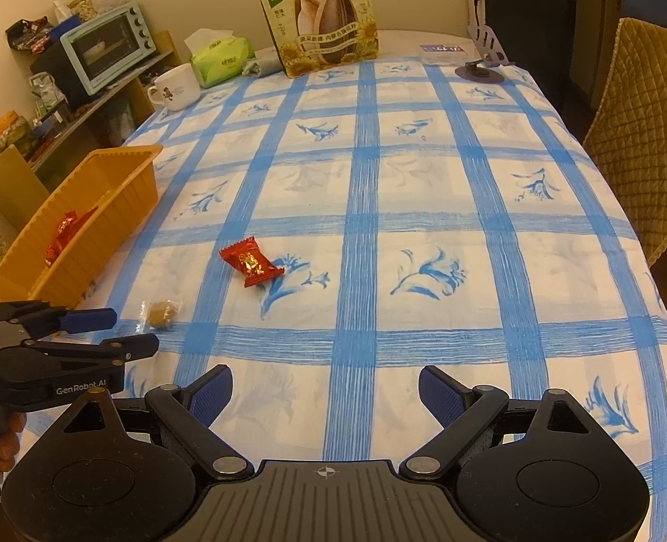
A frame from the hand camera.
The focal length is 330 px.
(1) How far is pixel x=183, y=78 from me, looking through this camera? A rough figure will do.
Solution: Pixel x=183, y=78 sits about 52 centimetres away.
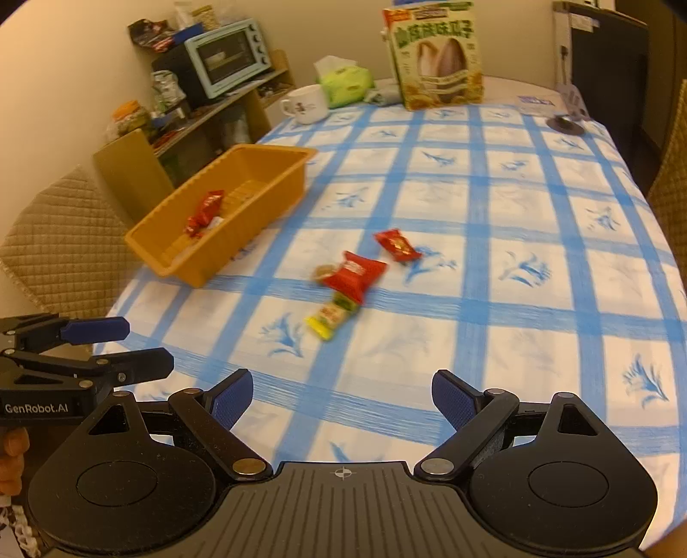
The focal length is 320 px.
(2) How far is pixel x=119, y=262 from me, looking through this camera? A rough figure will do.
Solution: Pixel x=119, y=262 sits about 90 centimetres away.
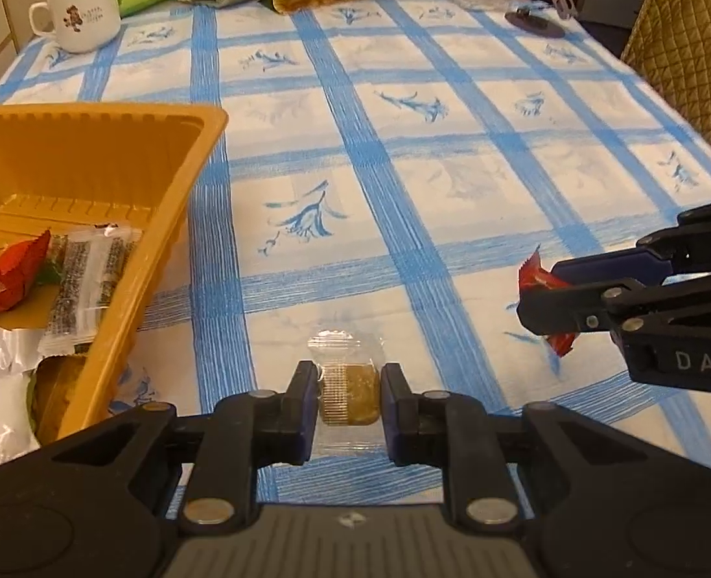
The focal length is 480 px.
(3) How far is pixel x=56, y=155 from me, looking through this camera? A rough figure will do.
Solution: Pixel x=56, y=155 sits about 27 centimetres away.
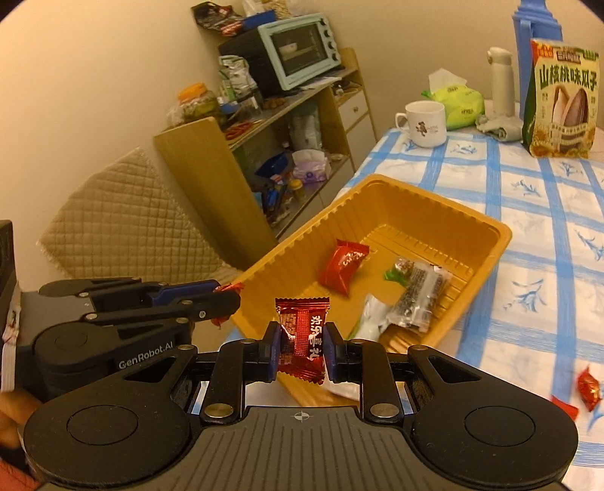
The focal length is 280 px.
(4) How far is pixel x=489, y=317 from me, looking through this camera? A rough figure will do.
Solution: Pixel x=489, y=317 sits about 25 centimetres away.
